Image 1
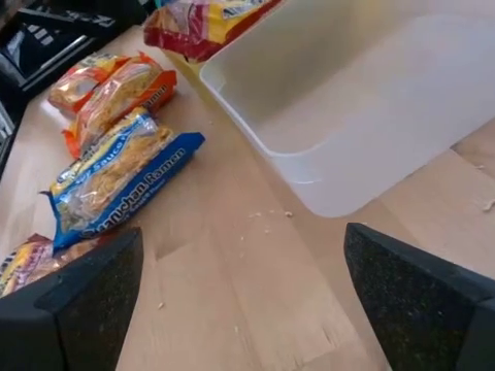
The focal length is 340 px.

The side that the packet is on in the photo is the left.
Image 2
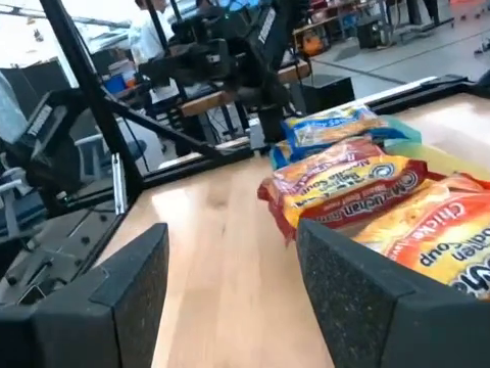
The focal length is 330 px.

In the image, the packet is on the right.
